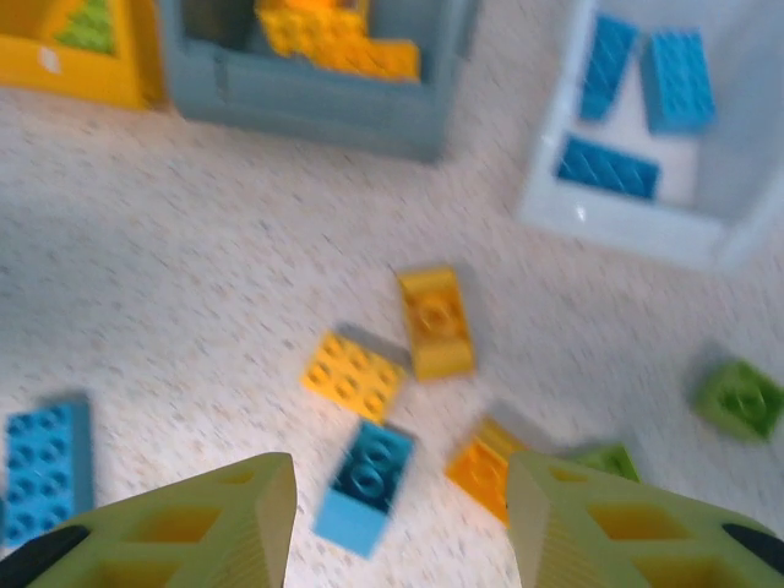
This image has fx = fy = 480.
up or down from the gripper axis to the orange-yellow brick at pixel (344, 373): down
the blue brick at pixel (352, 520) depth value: 0.220 metres
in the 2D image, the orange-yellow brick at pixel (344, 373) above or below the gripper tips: above
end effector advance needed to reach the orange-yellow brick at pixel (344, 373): 0.137 metres
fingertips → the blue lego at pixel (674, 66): 0.319 metres
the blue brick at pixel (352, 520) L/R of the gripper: left
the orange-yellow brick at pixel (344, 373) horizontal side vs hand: left
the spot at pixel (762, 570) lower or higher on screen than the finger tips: lower
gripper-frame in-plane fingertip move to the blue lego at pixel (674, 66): 0.171 metres right, 0.071 metres up
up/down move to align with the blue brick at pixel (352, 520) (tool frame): 0.116 metres down
